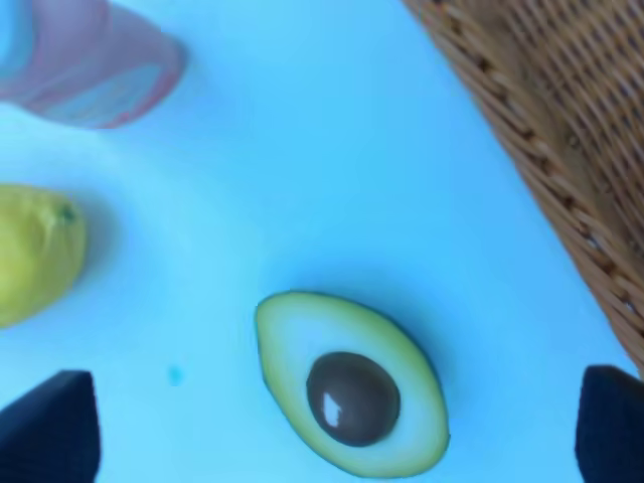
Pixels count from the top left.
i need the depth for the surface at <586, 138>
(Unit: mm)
249 millimeters

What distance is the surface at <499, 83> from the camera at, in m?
0.196 meters

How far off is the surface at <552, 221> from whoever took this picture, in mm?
206 millimeters

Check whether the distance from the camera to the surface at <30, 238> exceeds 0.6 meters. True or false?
False

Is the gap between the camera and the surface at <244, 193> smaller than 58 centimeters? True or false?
True

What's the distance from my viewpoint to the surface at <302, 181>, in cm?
26.7 centimeters

